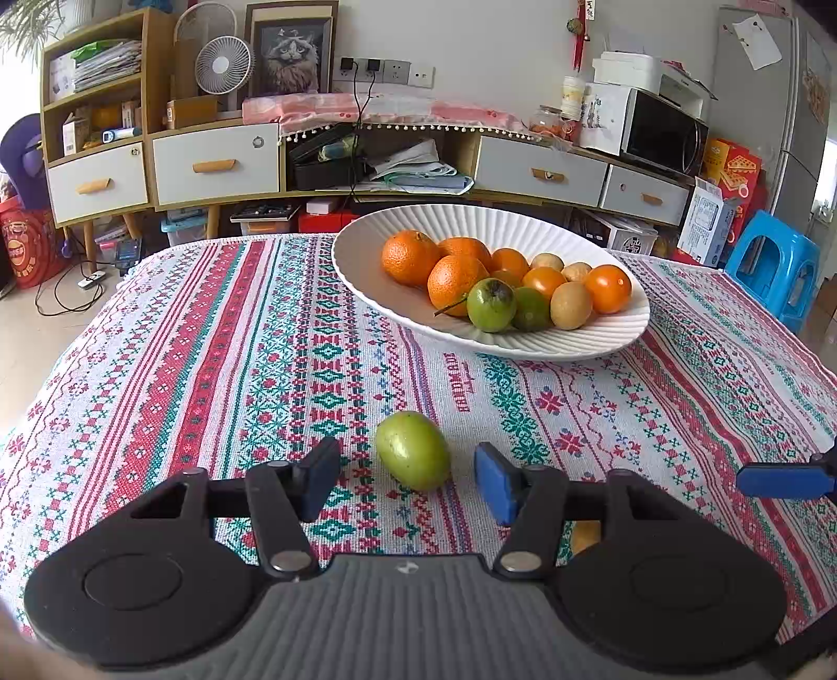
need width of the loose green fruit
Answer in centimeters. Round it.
2

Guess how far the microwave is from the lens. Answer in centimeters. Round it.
82

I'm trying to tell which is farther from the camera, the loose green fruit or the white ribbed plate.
white ribbed plate

